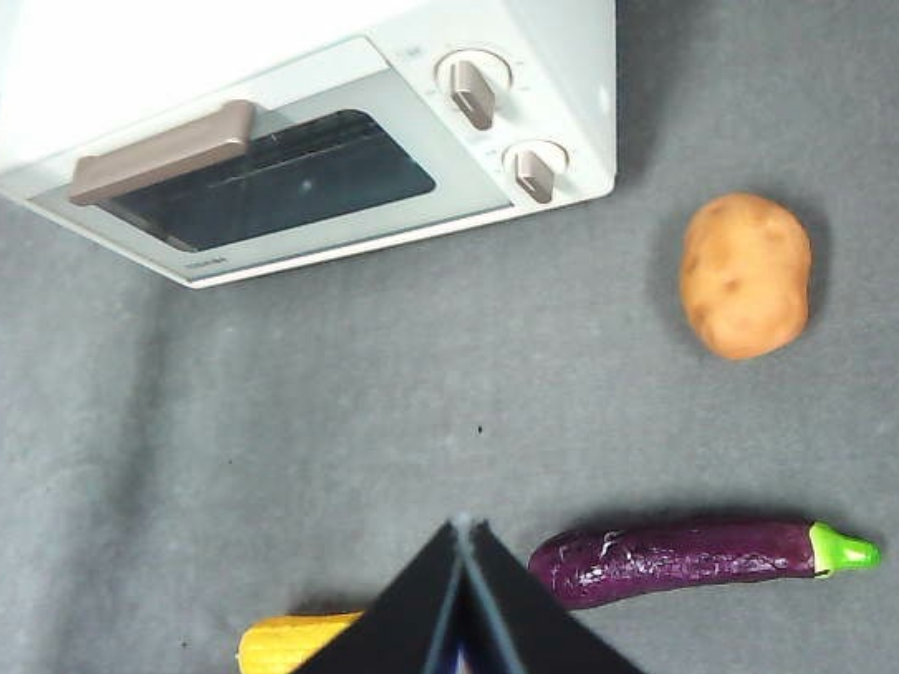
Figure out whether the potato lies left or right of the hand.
right
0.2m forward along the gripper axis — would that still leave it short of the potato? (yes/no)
yes
